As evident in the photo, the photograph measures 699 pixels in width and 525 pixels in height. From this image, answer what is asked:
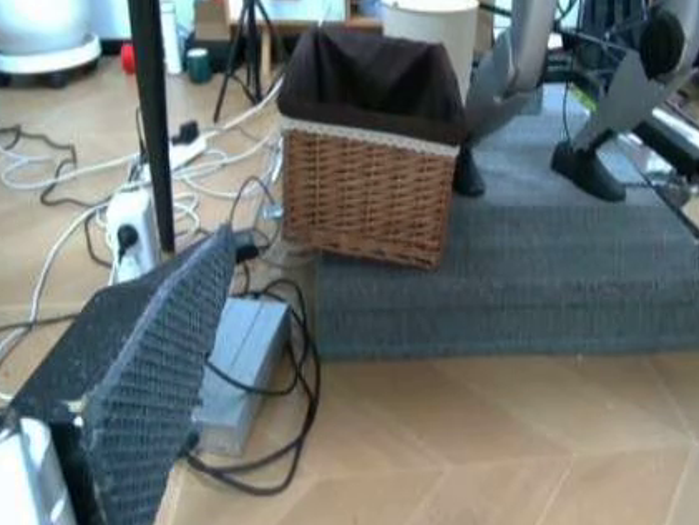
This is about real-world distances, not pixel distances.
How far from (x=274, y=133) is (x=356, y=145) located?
977 mm

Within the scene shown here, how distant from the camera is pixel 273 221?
1377 millimetres

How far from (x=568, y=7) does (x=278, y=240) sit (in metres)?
1.66

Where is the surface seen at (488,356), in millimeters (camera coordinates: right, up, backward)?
(263, -130, -989)

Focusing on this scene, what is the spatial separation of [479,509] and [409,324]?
0.29 metres

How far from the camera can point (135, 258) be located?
1.11 m

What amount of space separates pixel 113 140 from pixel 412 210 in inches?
49.42

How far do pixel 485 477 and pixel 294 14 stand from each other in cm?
180.0

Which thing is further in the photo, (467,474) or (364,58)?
(364,58)

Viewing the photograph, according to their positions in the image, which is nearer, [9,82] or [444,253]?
[444,253]

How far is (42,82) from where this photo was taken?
90.98 inches

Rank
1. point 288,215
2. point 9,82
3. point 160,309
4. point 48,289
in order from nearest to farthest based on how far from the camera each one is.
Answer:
1. point 160,309
2. point 288,215
3. point 48,289
4. point 9,82

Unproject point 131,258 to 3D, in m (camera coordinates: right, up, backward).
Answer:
(-0.423, 0.008, -1.110)

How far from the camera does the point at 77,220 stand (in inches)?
56.38

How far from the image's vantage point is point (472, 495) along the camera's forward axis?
0.78 meters

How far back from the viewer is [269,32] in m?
2.28

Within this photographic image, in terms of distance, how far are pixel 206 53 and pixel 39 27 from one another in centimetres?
60.2

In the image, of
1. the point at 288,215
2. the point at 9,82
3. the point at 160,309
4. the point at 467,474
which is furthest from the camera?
the point at 9,82

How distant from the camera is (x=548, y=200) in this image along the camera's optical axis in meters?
1.18

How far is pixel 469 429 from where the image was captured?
2.855 feet

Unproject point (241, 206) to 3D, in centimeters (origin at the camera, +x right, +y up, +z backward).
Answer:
(-27.7, 11.2, -145.0)

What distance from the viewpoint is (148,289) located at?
101mm

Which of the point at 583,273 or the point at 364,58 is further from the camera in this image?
the point at 364,58
